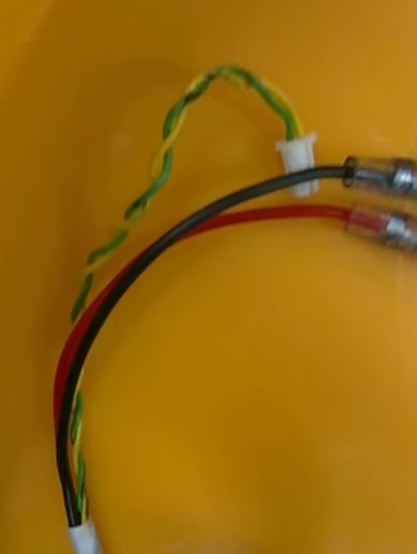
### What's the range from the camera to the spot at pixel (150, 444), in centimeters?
About 10.2 cm

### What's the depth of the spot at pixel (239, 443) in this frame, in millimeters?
About 103 mm

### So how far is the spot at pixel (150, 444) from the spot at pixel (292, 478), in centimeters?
About 2.6 cm

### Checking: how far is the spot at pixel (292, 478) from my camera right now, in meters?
About 0.105 m

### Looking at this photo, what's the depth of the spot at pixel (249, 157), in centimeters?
About 9.5 cm

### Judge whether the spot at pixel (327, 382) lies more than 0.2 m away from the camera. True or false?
False

